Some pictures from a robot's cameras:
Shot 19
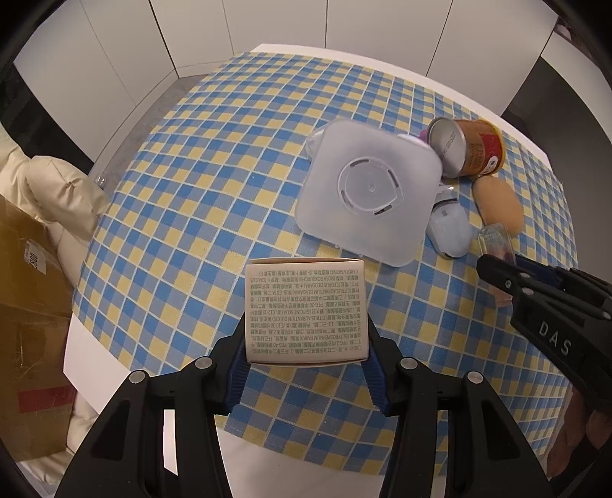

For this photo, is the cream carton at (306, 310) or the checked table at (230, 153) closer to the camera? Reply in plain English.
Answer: That would be the cream carton.
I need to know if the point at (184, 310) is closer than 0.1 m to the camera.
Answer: no
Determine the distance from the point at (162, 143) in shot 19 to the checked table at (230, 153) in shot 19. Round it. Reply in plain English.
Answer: About 0.09 m apart.
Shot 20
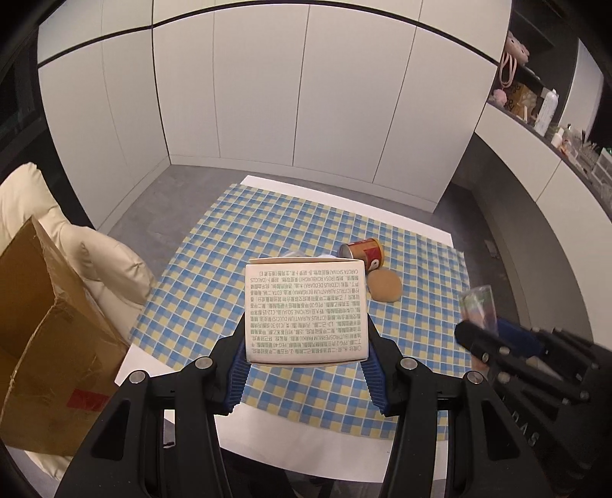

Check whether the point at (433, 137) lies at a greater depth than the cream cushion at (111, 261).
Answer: yes
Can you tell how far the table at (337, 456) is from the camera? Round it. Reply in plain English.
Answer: About 0.22 m.
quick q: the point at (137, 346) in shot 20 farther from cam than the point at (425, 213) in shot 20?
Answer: no
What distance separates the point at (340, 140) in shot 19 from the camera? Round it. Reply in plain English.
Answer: About 0.13 m.
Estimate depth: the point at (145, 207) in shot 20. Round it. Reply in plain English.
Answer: 1.08 m from the camera.
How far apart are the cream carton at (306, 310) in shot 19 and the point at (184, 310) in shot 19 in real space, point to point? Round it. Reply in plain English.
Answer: Roughly 0.10 m in a straight line.
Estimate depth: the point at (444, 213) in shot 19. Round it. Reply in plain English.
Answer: Somewhere near 0.15 m.
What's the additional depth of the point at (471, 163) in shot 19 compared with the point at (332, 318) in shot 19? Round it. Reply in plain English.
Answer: About 0.05 m further away.
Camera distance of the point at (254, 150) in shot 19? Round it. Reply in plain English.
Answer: Its depth is about 0.18 m.
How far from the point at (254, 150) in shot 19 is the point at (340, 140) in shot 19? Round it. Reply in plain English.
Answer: Approximately 0.09 m.
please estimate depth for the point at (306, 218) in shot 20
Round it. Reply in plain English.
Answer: 0.47 m from the camera.
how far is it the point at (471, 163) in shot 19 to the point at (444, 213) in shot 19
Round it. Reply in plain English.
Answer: Somewhere around 0.05 m.
